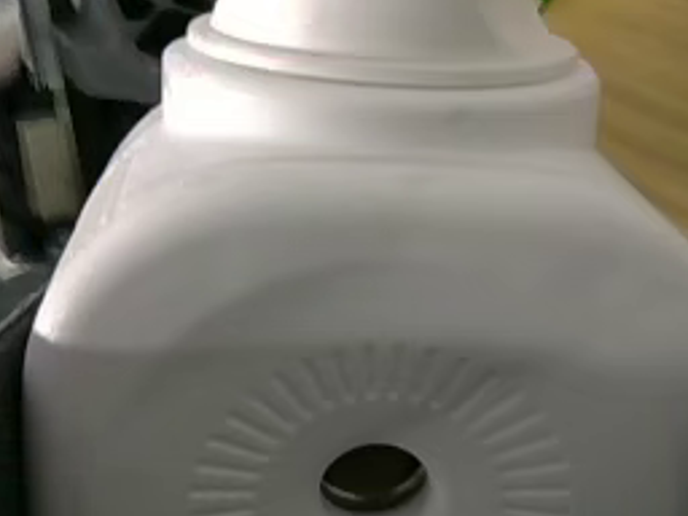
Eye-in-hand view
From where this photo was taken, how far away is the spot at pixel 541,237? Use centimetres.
Roughly 8 centimetres.

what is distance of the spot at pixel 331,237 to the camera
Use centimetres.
About 7 centimetres from the camera.

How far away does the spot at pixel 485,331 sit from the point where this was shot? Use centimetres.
Somewhere near 8 centimetres.

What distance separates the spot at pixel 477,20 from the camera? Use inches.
The depth is 3 inches.

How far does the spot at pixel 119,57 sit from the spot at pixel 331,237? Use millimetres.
I'd say 153 millimetres.

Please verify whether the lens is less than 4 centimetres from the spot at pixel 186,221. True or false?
False

